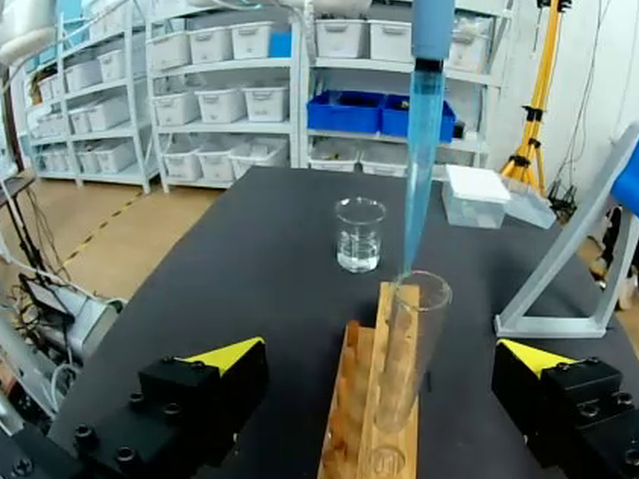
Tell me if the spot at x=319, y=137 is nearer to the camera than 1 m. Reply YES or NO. NO
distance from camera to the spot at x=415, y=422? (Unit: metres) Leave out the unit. 0.176
